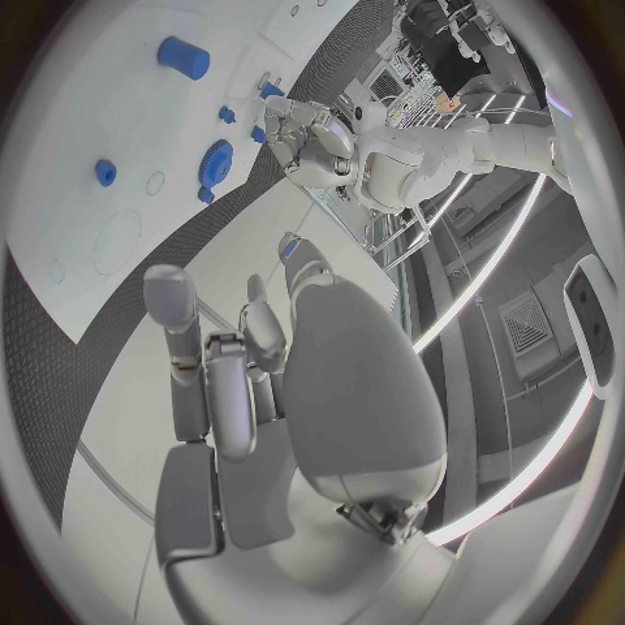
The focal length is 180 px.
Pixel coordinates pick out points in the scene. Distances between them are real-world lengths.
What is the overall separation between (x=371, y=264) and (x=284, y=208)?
74.8 cm

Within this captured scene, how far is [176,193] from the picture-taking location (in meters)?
0.170

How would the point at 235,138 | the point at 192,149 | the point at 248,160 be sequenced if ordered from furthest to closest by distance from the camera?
the point at 248,160, the point at 235,138, the point at 192,149

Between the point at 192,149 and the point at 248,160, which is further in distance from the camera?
the point at 248,160

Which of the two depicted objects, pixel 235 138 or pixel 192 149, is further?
pixel 235 138

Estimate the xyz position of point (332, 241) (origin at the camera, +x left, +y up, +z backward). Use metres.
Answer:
(-0.191, 0.423, -1.243)

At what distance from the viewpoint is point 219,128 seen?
0.161 metres

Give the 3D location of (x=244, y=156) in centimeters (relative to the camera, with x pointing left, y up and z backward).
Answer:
(11.9, 23.9, -27.2)

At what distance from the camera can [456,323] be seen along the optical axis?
7.081 ft

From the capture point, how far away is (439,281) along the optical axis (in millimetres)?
2555

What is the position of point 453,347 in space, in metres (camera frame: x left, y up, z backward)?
(-2.252, -0.409, -2.129)

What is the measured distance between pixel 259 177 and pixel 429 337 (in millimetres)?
1971

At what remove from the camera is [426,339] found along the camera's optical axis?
1670mm

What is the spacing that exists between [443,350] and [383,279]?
1950 millimetres

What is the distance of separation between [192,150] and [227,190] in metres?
0.170

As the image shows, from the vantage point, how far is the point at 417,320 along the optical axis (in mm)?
2625

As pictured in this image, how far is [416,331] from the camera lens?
2.520 metres

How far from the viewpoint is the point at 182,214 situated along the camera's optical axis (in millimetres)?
213

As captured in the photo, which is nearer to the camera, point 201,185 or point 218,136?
point 218,136

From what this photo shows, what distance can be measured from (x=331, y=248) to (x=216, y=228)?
0.967 meters

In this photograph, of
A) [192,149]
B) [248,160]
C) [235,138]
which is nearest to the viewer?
[192,149]

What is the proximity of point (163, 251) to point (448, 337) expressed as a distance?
3.233 meters

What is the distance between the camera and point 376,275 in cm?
134.2
